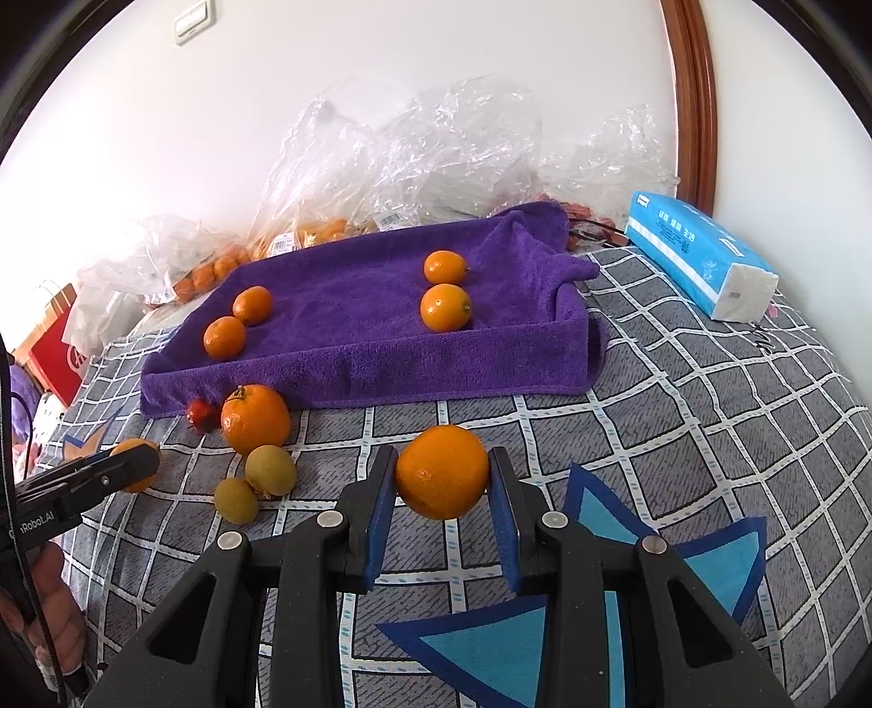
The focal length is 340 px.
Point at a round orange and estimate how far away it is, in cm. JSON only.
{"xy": [442, 474], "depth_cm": 9.8}
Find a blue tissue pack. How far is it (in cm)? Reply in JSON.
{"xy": [703, 256], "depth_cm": 19.5}
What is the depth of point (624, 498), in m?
0.126
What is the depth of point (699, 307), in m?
0.214
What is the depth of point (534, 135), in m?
0.270
